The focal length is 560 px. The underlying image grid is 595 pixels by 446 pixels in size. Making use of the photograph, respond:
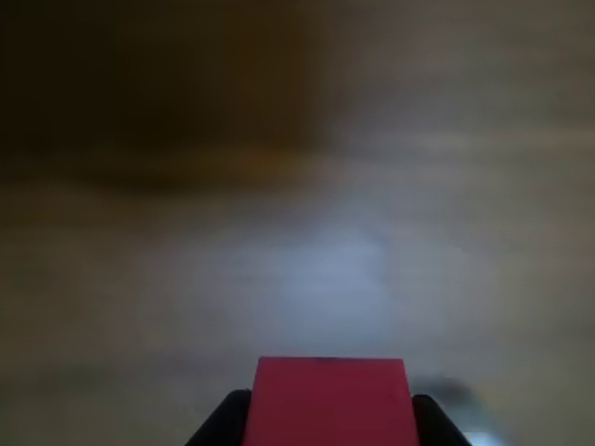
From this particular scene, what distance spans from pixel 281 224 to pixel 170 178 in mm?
38

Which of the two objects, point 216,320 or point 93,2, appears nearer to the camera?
point 93,2

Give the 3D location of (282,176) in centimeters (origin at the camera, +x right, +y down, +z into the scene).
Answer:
(-0.4, -1.5, 17.9)

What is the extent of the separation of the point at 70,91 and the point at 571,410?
0.21 metres

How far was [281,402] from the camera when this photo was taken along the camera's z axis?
0.09m

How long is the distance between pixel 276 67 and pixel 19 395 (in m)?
0.14

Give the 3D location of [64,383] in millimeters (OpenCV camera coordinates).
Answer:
(-80, 55, 194)

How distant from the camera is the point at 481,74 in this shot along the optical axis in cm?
17.4

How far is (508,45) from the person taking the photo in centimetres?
17.2

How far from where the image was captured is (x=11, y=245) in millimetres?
180

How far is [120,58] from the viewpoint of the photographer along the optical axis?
0.547ft

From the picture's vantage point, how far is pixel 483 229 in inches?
7.40

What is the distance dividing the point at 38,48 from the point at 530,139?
6.14 inches

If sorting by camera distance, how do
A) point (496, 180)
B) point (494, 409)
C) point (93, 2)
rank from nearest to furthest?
point (93, 2)
point (496, 180)
point (494, 409)

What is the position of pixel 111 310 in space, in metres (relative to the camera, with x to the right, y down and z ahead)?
(-0.062, 0.029, 0.189)

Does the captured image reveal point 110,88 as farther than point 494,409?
No

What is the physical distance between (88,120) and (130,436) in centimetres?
11.2

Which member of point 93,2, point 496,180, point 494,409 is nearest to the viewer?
point 93,2

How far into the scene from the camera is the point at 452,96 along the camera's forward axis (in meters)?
0.17

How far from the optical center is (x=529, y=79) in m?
0.17

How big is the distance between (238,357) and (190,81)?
0.10m

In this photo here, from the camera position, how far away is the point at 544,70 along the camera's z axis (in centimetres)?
17.5
